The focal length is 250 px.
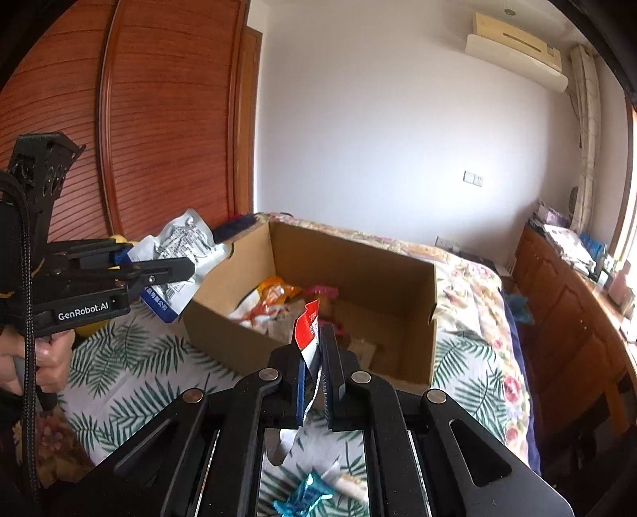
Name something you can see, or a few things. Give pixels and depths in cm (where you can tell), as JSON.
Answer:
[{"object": "orange bag", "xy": [274, 296], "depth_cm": 43.4}, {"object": "blue wrapper", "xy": [302, 497]}, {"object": "pale stick-shaped pack", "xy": [346, 483]}, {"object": "leaf-print cover", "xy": [127, 358], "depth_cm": 28.5}, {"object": "red-and-white pouch", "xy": [308, 326], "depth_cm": 11.4}, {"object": "half-filled box", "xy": [358, 274], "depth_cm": 42.0}]

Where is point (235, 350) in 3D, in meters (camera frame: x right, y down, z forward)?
(-0.089, 0.102, 0.265)

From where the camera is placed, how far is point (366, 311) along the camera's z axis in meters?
0.437

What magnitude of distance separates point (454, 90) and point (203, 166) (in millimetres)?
1818

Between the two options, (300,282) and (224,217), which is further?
(224,217)

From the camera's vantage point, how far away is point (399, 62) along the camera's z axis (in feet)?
4.342

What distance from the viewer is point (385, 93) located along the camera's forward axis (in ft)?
4.939

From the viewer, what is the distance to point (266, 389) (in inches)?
3.00

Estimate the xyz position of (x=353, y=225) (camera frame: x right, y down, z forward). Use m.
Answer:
(0.370, -0.345, 2.165)

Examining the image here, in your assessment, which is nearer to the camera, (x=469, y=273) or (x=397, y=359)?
(x=397, y=359)

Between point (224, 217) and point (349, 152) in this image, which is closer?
point (224, 217)

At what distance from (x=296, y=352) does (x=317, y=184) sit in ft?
7.042

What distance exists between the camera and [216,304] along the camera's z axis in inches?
13.76

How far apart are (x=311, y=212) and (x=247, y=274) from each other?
1928 millimetres

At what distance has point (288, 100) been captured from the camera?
1.814 metres

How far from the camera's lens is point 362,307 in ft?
1.460

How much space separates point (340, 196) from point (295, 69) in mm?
1253

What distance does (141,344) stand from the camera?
12.40 inches
